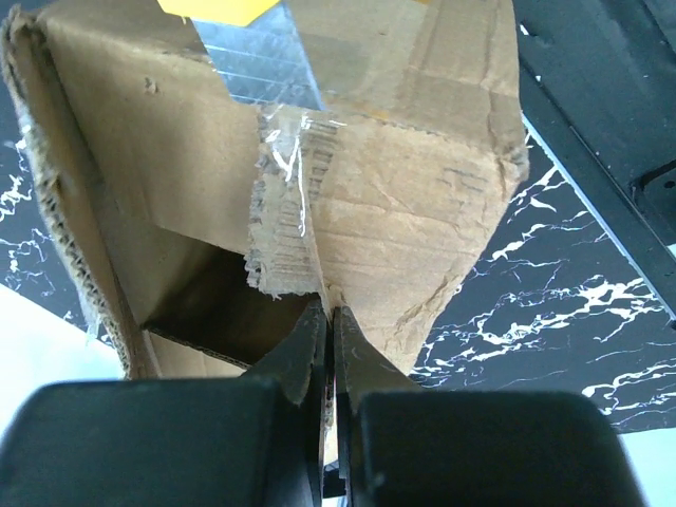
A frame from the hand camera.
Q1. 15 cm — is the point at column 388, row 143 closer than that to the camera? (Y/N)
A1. Y

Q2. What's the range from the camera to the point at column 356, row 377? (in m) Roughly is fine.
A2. roughly 0.08 m

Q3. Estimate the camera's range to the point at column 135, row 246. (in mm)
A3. roughly 168 mm

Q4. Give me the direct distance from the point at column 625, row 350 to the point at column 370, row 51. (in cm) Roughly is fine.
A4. roughly 43 cm

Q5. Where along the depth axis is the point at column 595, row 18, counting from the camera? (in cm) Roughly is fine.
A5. roughly 23 cm

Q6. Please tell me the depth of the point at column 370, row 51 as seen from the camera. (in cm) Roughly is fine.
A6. roughly 12 cm

